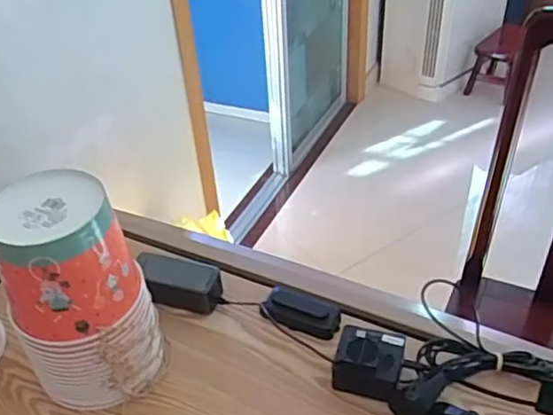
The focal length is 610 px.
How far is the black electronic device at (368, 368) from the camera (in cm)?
73.4
